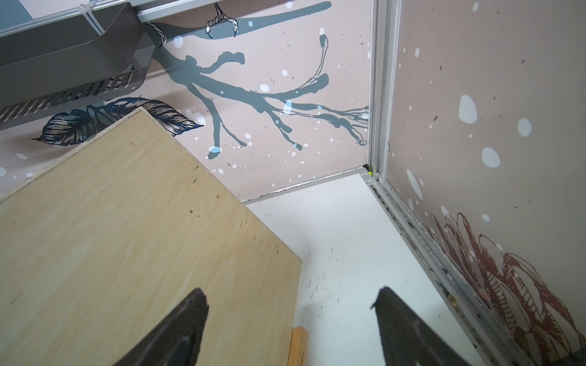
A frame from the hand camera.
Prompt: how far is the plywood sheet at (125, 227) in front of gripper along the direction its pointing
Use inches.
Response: Estimated 2.7in.

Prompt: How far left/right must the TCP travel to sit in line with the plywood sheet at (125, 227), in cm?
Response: 13.6cm left.

